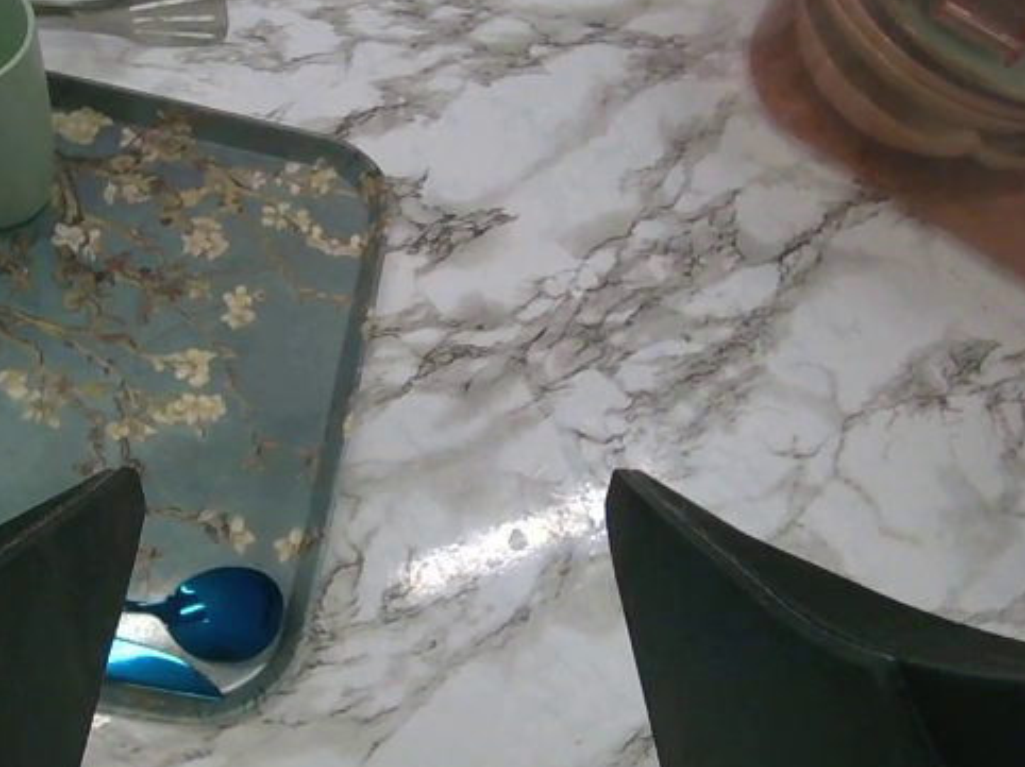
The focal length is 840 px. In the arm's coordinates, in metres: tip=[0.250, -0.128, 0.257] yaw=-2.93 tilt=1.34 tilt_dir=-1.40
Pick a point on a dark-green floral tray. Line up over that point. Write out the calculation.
Dark-green floral tray: pixel (149, 353)
Spot straight below the gripper: (301, 673)
Error right in the picture ≈ -0.082 m
Error up in the picture ≈ 0.146 m
Picture right, in the arm's axes = (cos(yaw), sin(yaw)) = (cos(-2.93), sin(-2.93)) = (-0.978, -0.210)
Picture up, in the arm's axes = (-sin(yaw), cos(yaw)) = (0.210, -0.978)
Move = error right · picture right + error up · picture up = -0.082 · (-0.978, -0.210) + 0.146 · (0.210, -0.978) = (0.111, -0.126) m
New position = tip + move = (0.250, -0.128) + (0.111, -0.126) = (0.361, -0.254) m
Length of the move = √(0.111² + (-0.126)²) = 0.168 m
Lined up to begin with (within 0.02 m)? 0.168 ≥ 0.02, so no
